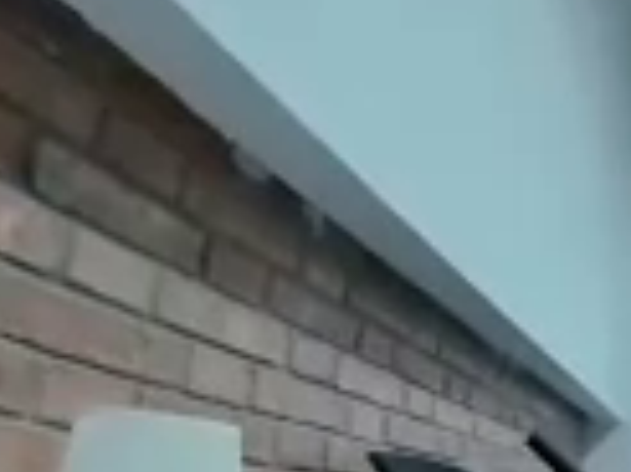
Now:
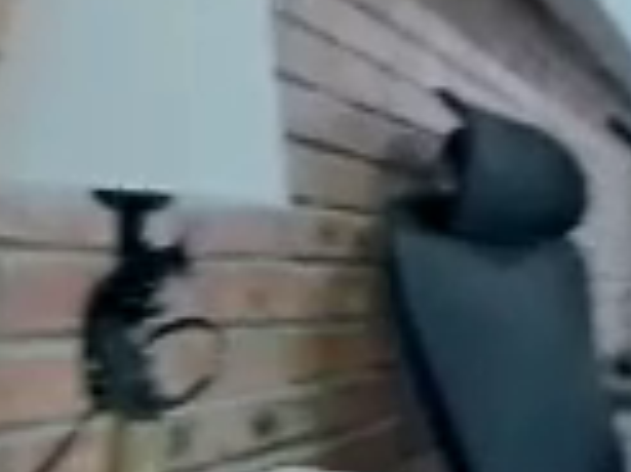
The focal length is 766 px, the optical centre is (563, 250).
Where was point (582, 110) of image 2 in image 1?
[507, 421]
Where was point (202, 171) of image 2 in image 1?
out of view
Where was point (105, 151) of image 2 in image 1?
out of view
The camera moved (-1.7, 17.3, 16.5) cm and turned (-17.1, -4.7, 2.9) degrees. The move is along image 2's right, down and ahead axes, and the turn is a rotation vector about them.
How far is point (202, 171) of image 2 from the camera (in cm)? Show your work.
Same point in image 1: out of view, so can't triangulate
Estimated depth ≈ 33.1 cm
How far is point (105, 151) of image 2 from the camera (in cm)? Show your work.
Same point in image 1: out of view, so can't triangulate
Estimated depth ≈ 30.4 cm
